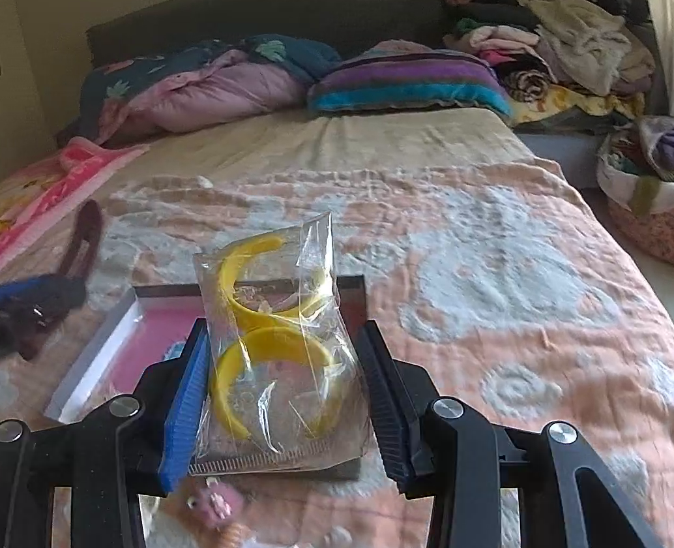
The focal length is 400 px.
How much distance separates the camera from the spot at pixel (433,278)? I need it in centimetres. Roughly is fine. 48 centimetres, roughly.
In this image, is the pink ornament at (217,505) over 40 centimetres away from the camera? No.
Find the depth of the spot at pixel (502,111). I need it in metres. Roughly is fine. Depth: 1.10 metres.
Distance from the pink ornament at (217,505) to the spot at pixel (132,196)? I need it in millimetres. I get 769 millimetres.
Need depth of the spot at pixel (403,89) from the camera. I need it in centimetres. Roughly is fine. 110 centimetres from the camera.
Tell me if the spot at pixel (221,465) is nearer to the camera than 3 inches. No.
